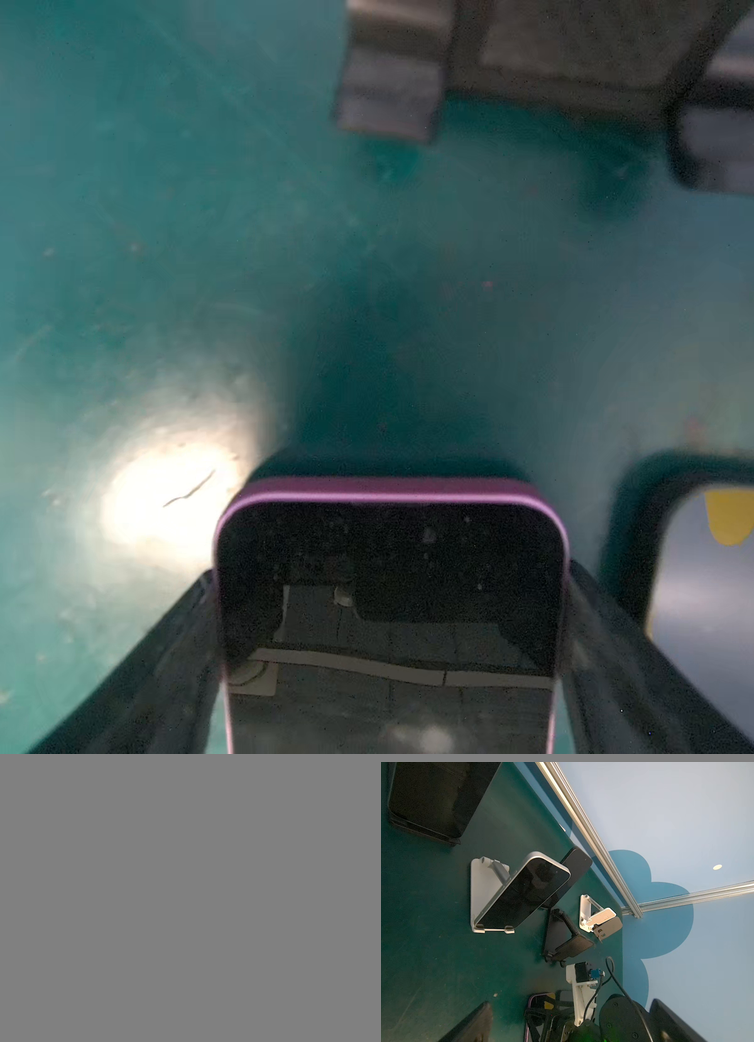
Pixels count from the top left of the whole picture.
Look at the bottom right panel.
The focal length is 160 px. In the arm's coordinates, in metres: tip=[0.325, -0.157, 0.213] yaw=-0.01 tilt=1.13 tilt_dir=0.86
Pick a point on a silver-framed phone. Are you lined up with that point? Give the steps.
Silver-framed phone: at (524, 898)
Where the gripper would land, going straight down: (445, 986)
Offset right in the image ≈ 0.039 m
Offset up in the image ≈ 0.105 m
Image right, in the arm's axes = (cos(yaw), sin(yaw)) = (cos(-0.01), sin(-0.01)) = (1.000, -0.010)
Image up, in the arm's axes = (-sin(yaw), cos(yaw)) = (0.010, 1.000)
Move = offset right * image right + offset up * image up = 0.039 * (1.000, -0.010) + 0.105 * (0.010, 1.000) = (0.040, 0.105) m
New position = tip + move = (0.325, -0.157) + (0.040, 0.105) = (0.365, -0.052) m
Distance to move = sqrt(0.040^2 + 0.105^2) = 0.112 m
Lined up (within 0.02 m)? 0.112 >= 0.02, so no
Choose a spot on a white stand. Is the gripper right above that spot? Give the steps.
White stand: at (481, 892)
Where the gripper would land, going straight down: (445, 986)
Offset right in the image ≈ 0.018 m
Offset up in the image ≈ 0.127 m
Image right, in the arm's axes = (cos(yaw), sin(yaw)) = (cos(-0.01), sin(-0.01)) = (1.000, -0.010)
Image up, in the arm's axes = (-sin(yaw), cos(yaw)) = (0.010, 1.000)
Move = offset right * image right + offset up * image up = 0.018 * (1.000, -0.010) + 0.127 * (0.010, 1.000) = (0.019, 0.127) m
New position = tip + move = (0.325, -0.157) + (0.019, 0.127) = (0.344, -0.030) m
Distance to move = sqrt(0.019^2 + 0.127^2) = 0.128 m
Lined up (within 0.02 m)? 0.128 >= 0.02, so no
